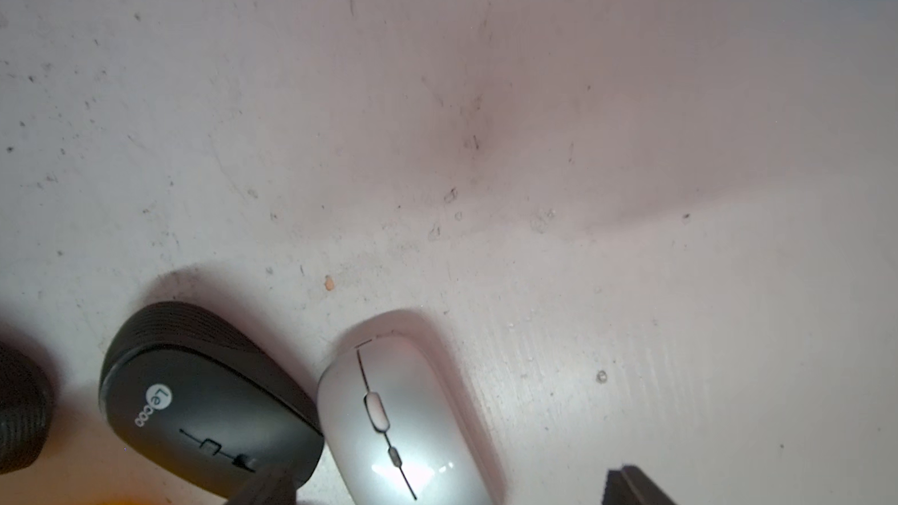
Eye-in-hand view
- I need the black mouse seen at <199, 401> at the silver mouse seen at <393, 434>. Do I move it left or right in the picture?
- right
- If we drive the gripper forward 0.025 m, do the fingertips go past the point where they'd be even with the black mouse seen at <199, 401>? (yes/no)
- no
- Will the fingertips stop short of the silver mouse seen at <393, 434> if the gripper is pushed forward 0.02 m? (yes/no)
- yes
